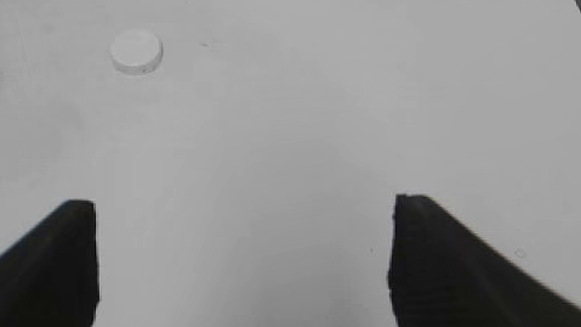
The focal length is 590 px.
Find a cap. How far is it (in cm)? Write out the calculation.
Pixel: (136, 49)
Endpoints: (110, 52), (163, 52)
Span in the image = 163 − 110 = 53 px
Physical span ≈ 4.0 cm
Depth = focal length × physical span ÷ span in the image = 590 × 4.0 ÷ 53 = 44.5 cm
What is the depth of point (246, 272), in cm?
36.1
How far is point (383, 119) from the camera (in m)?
0.434
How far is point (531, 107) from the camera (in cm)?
44.2
